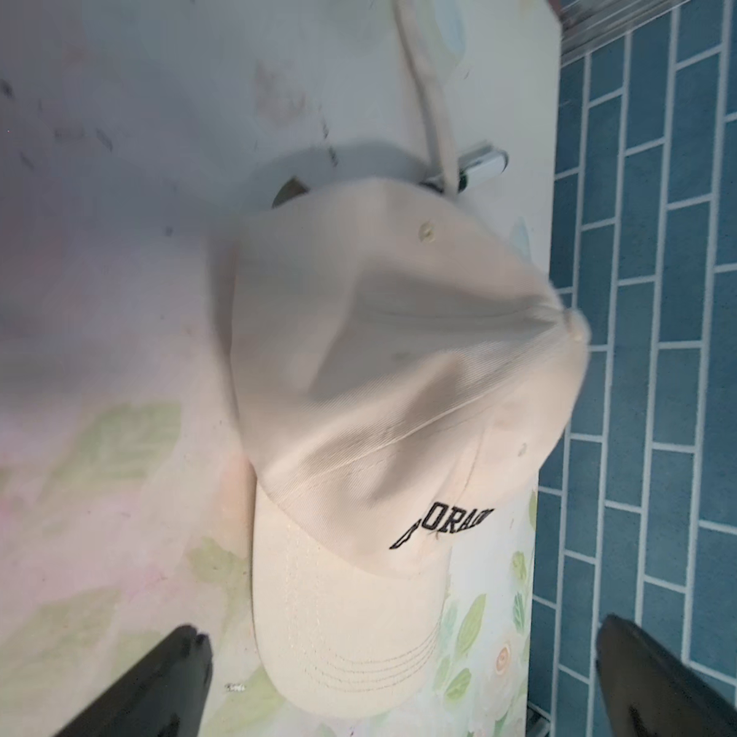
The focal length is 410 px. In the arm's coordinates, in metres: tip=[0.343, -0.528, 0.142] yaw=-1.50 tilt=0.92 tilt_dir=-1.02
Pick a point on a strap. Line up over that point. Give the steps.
Strap: pixel (413, 44)
Going straight down, the gripper lands at: (184, 505)
Error right in the image ≈ 0.144 m
Error up in the image ≈ 0.236 m
Image right, in the arm's axes = (cos(yaw), sin(yaw)) = (cos(-1.50), sin(-1.50)) = (0.071, -0.997)
Image up, in the arm's axes = (-sin(yaw), cos(yaw)) = (0.997, 0.071)
Move = error right · image right + error up · image up = 0.144 · (0.071, -0.997) + 0.236 · (0.997, 0.071) = (0.246, -0.127) m
Target = tip + move = (0.343, -0.528) + (0.246, -0.127) = (0.589, -0.655) m
Length of the move = √(0.246² + (-0.127)²) = 0.277 m
Lined up before the move (within 0.02 m)? 0.277 ≥ 0.02, so no
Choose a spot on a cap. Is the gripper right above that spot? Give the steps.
Cap: pixel (409, 346)
Going straight down, the gripper lands at: (184, 505)
Error right in the image ≈ 0.058 m
Error up in the image ≈ 0.061 m
Image right, in the arm's axes = (cos(yaw), sin(yaw)) = (cos(-1.50), sin(-1.50)) = (0.071, -0.997)
Image up, in the arm's axes = (-sin(yaw), cos(yaw)) = (0.997, 0.071)
Move = error right · image right + error up · image up = 0.058 · (0.071, -0.997) + 0.061 · (0.997, 0.071) = (0.065, -0.053) m
Target = tip + move = (0.343, -0.528) + (0.065, -0.053) = (0.408, -0.581) m
Length of the move = √(0.065² + (-0.053)²) = 0.084 m
Lined up (within 0.02 m)? 0.084 ≥ 0.02, so no
